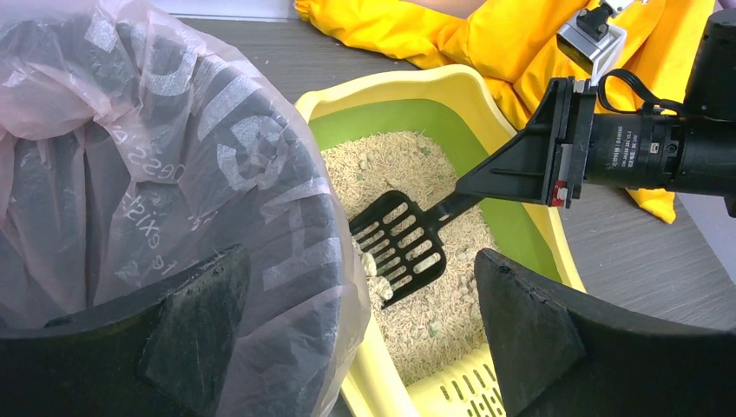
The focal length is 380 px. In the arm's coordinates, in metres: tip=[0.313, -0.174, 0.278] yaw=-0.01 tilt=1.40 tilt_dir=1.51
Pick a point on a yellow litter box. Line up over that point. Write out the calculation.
Yellow litter box: at (436, 102)
Spot straight below the gripper: (358, 260)
Gap right in the picture ≈ 0.124 m
Gap up in the picture ≈ 0.258 m
Picture right, in the arm's axes = (cos(yaw), sin(yaw)) = (cos(-0.01), sin(-0.01)) = (1.000, -0.010)
Picture up, in the arm's axes = (-sin(yaw), cos(yaw)) = (0.010, 1.000)
Move = gap right × picture right + gap up × picture up = 0.124 × (1.000, -0.010) + 0.258 × (0.010, 1.000) = (0.127, 0.257) m
Goal = tip + move = (0.313, -0.174) + (0.127, 0.257) = (0.440, 0.083) m
Distance to move = √(0.127² + 0.257²) = 0.287 m
Lined up to begin with (within 0.02 m)? 0.287 ≥ 0.02, so no
